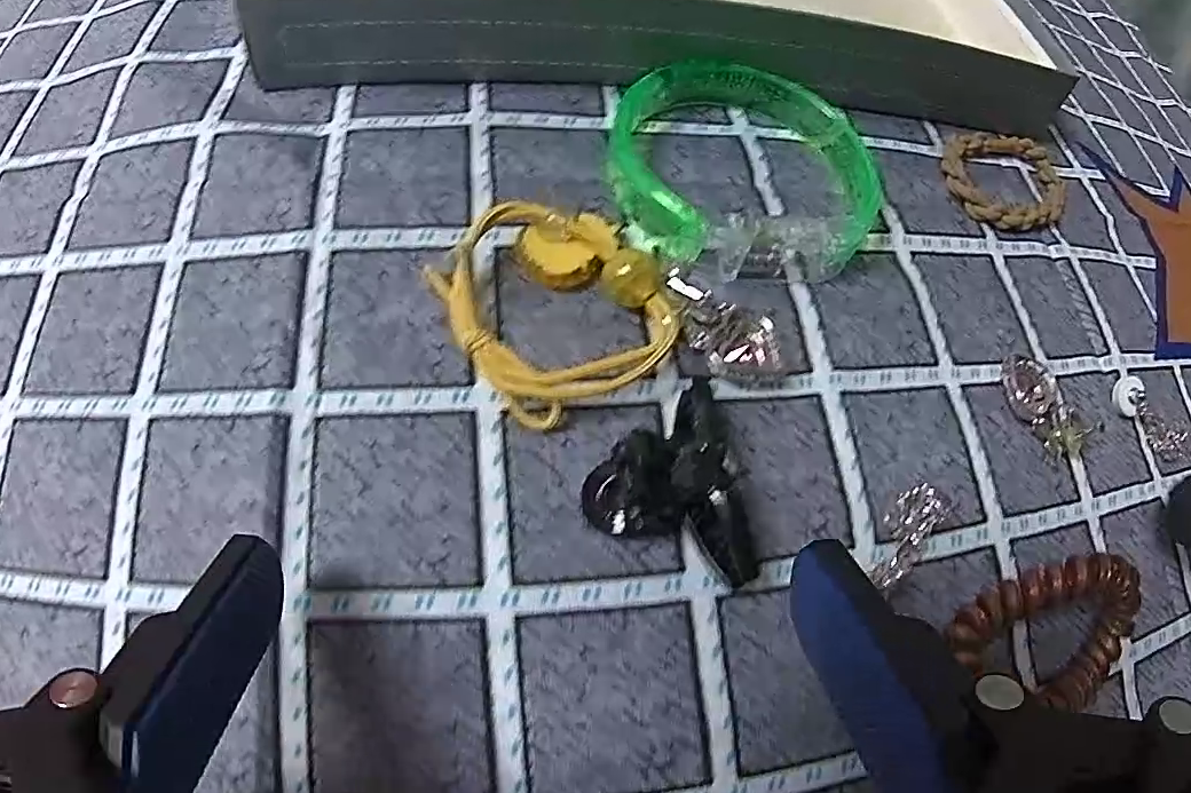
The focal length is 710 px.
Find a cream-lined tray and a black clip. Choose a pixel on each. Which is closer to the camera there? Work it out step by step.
Cream-lined tray: pixel (375, 15), depth: about 17.4 cm
Black clip: pixel (654, 485), depth: about 12.7 cm
Comparison: 12.7 < 17.4
Answer: black clip
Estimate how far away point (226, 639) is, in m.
0.09
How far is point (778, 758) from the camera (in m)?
0.11
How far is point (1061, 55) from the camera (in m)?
0.20
